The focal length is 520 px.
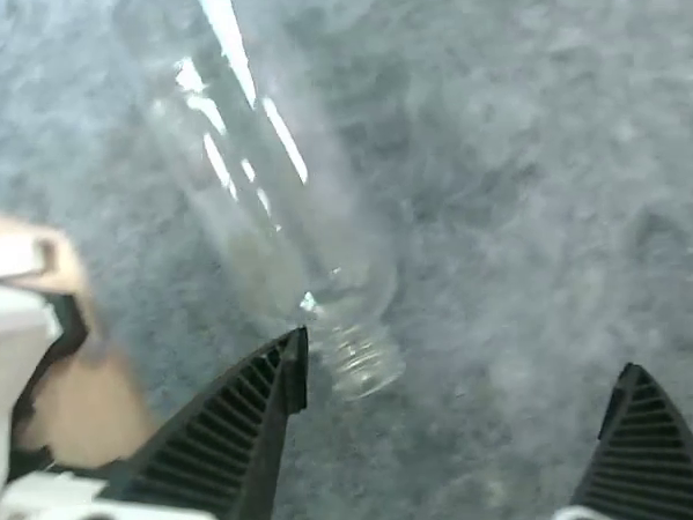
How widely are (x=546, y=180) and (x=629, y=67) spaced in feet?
0.142

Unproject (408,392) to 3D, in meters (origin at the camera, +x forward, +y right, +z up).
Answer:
(0.154, 0.019, -0.039)

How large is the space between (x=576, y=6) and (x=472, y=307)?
0.097 metres

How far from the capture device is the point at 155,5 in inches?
6.25

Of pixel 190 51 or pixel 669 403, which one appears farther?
pixel 190 51

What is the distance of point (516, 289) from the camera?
0.155 m

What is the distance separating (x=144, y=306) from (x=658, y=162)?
0.160m

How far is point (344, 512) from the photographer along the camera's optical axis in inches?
6.03

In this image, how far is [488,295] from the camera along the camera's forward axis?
0.508 ft

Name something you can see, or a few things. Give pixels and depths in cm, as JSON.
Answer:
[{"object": "uncapped bottle", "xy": [271, 208], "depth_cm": 15.6}, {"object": "table", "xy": [536, 161], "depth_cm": 15.6}]

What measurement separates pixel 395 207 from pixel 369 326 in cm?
3.6

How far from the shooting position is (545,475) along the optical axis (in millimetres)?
153

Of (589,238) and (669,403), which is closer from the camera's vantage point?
(669,403)

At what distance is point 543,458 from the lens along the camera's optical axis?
0.153m

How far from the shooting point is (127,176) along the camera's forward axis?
0.157m

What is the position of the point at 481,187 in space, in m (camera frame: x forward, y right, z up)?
(0.156, 0.041, 0.022)

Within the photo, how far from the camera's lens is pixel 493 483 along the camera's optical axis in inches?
6.01
